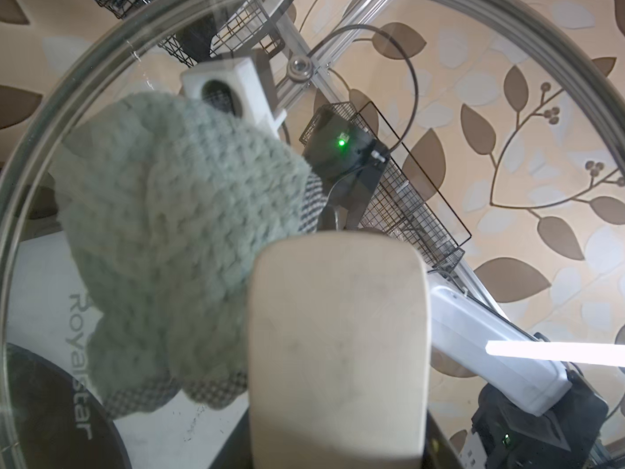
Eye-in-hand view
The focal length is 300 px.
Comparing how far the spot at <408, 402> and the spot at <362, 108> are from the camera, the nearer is the spot at <408, 402>.
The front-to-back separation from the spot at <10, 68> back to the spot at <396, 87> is 277 millimeters.
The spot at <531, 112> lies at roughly 567 millimeters from the camera.
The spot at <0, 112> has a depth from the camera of 405 millimeters.
